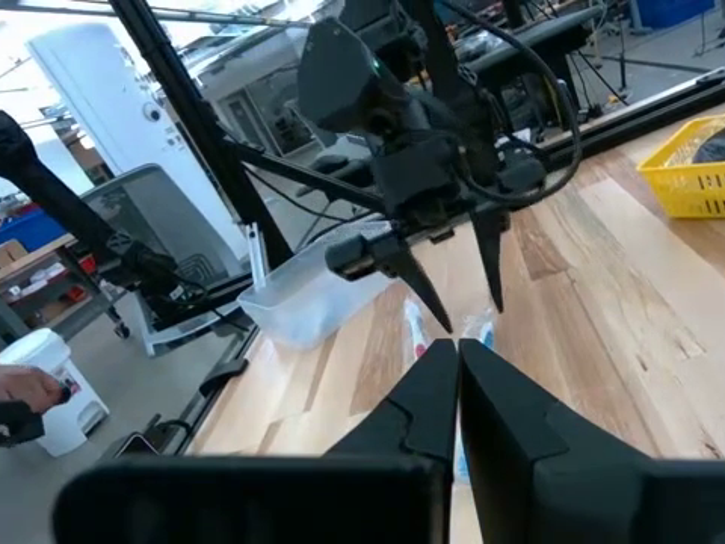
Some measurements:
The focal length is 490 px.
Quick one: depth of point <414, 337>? About 466 millimeters.
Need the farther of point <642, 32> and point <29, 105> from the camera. Point <642, 32>.
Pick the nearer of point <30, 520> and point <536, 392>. Point <536, 392>.
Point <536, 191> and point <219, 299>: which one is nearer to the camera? Point <536, 191>.
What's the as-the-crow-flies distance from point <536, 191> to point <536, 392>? About 337 millimeters.
